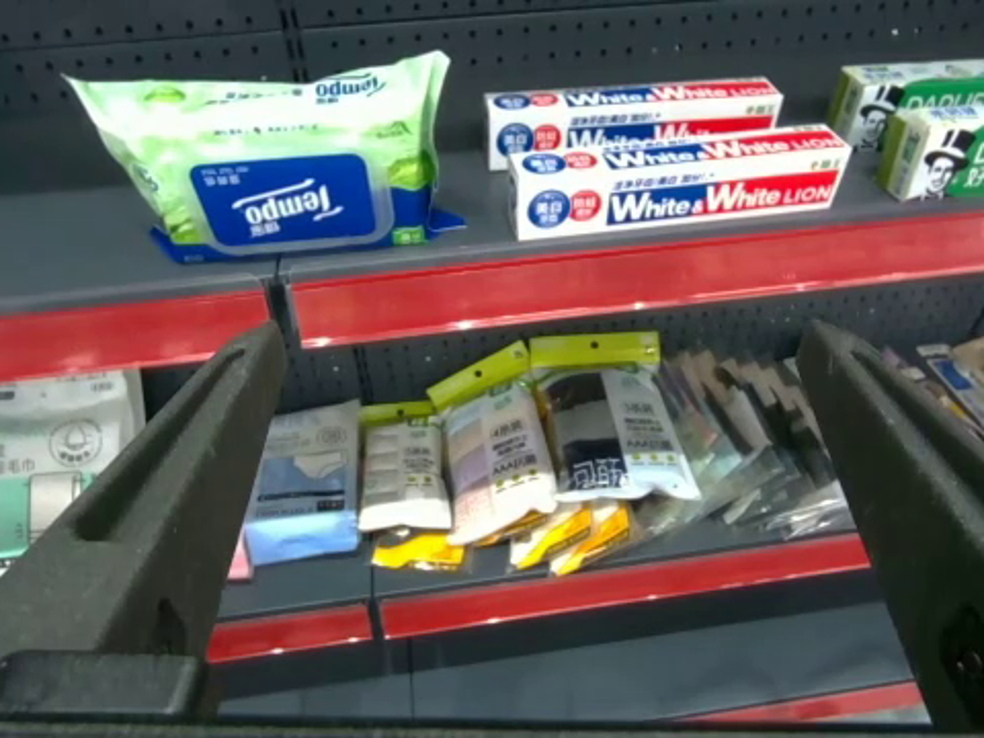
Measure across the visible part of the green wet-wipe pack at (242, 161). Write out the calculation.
Actual span ≈ 16.4 cm
Edge pixels: (128, 170), (433, 148)
Apparent span = sqrt((433 - 128)^2 + (170 - 148)^2) = 306 px
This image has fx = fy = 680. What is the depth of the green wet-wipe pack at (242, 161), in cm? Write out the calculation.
Distance from the camera = focal length * actual span / apparent span = 680 * 16.4 / 306 = 36.4 cm
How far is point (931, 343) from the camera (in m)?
0.96
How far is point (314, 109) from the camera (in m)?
0.36
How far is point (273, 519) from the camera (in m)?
0.72
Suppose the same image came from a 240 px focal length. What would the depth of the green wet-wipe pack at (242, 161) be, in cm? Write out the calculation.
Distance from the camera = focal length * actual span / apparent span = 240 * 16.4 / 306 = 12.9 cm
